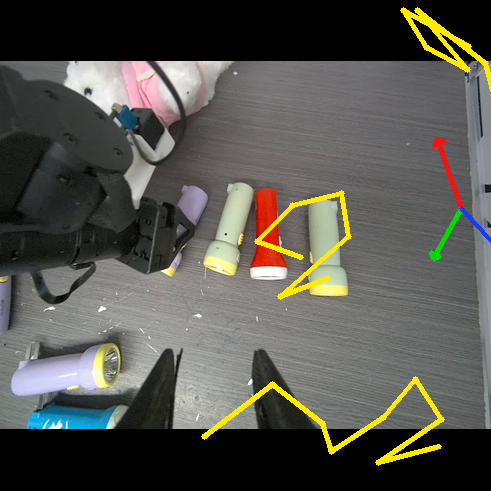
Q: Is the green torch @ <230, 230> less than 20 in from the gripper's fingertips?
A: Yes.
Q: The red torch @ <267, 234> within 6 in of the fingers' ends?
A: No.
